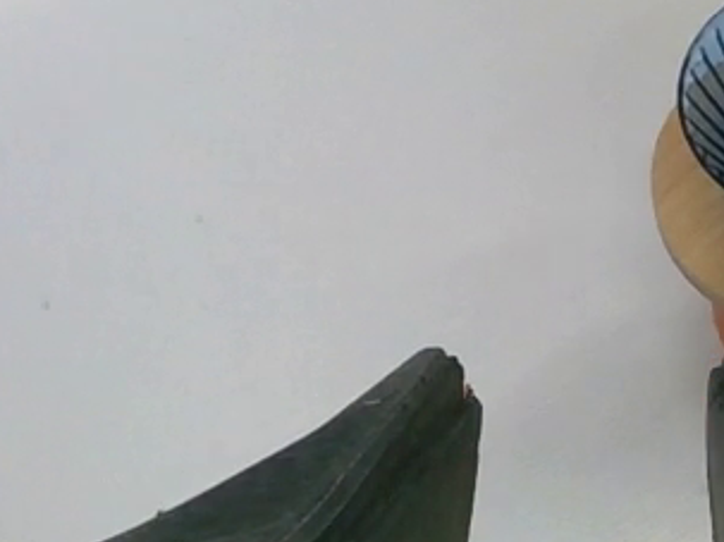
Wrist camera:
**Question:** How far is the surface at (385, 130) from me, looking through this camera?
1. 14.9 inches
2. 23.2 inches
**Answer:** 2.

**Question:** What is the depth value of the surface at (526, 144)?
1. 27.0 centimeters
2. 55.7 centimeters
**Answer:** 2.

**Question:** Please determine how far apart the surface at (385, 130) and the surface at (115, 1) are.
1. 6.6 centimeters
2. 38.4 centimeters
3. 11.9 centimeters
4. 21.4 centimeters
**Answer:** 4.

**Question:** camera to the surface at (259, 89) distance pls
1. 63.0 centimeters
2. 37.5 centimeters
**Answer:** 1.

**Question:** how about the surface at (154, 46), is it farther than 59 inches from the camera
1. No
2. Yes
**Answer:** 1.

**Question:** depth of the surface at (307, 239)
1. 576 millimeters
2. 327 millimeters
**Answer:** 1.

